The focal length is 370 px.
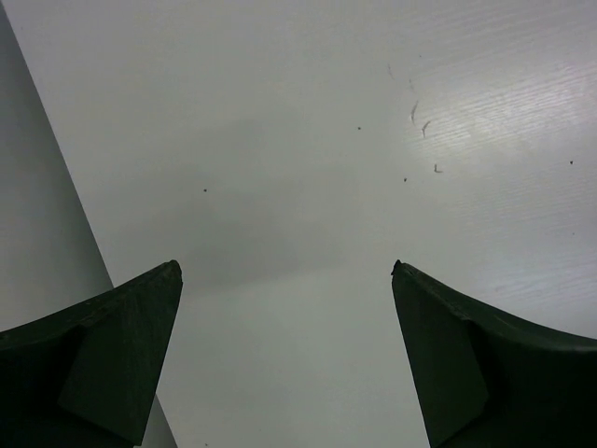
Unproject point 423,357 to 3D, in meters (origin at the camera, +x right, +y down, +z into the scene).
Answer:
(0.038, 0.041, 0.114)

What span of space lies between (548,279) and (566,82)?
0.170 metres

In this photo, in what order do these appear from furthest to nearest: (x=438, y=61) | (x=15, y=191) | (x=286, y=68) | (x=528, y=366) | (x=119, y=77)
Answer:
(x=15, y=191) > (x=119, y=77) > (x=286, y=68) > (x=438, y=61) > (x=528, y=366)

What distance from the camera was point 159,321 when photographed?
126mm

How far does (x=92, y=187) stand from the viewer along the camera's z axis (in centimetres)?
38.3

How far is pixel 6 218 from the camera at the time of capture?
371 mm

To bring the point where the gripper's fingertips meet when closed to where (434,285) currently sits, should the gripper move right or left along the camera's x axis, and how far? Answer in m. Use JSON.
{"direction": "right", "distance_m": 0.048}

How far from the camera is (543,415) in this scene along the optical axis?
0.061m

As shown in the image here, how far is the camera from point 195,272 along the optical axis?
385 millimetres

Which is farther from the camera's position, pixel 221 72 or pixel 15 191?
pixel 15 191

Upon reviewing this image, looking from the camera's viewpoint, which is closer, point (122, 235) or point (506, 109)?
point (506, 109)

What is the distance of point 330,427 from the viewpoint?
40.3 cm

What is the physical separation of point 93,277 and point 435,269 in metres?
0.387

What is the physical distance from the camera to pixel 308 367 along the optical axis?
389mm

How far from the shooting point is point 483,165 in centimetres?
31.8

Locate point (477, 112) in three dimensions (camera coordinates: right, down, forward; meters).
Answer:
(0.149, -0.095, 0.309)

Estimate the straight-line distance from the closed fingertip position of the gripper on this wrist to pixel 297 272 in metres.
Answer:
0.220

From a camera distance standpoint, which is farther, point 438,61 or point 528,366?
point 438,61

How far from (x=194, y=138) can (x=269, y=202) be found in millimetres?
95

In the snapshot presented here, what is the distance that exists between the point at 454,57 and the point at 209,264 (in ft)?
0.979

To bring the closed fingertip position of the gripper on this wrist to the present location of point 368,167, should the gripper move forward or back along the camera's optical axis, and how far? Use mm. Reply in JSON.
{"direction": "forward", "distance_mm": 185}

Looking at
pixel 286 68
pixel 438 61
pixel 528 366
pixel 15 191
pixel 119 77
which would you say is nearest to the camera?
pixel 528 366

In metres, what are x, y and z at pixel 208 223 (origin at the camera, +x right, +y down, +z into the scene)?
(-0.095, -0.001, 0.371)

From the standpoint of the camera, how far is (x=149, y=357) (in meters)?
0.119

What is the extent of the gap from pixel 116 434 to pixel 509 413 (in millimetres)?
96

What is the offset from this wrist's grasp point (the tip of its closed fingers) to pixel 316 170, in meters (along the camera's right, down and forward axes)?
(0.020, -0.069, 0.193)

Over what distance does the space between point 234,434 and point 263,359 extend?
11.1cm
